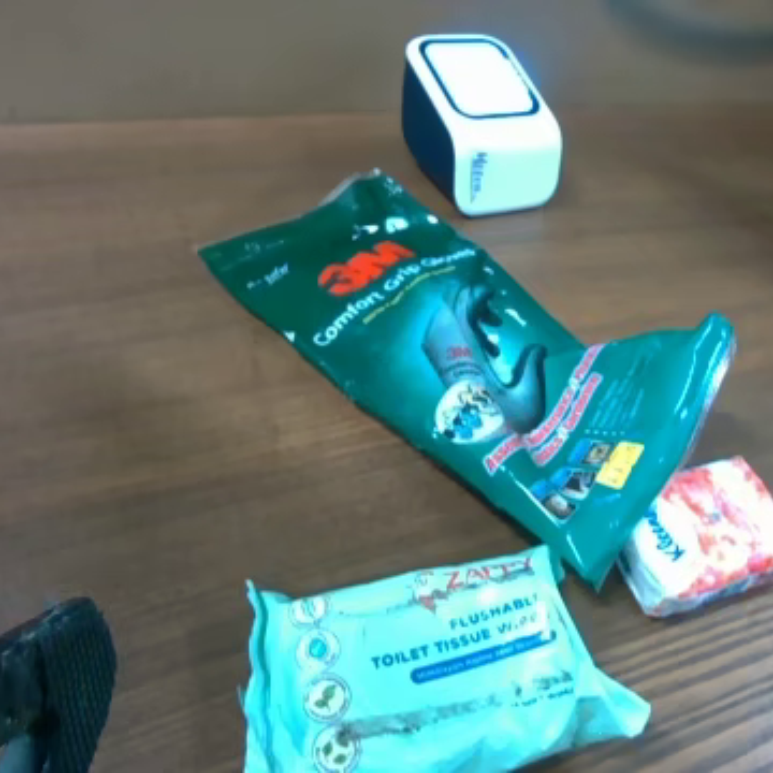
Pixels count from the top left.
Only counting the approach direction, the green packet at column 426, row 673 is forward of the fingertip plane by 9cm.
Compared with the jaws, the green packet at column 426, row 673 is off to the left.
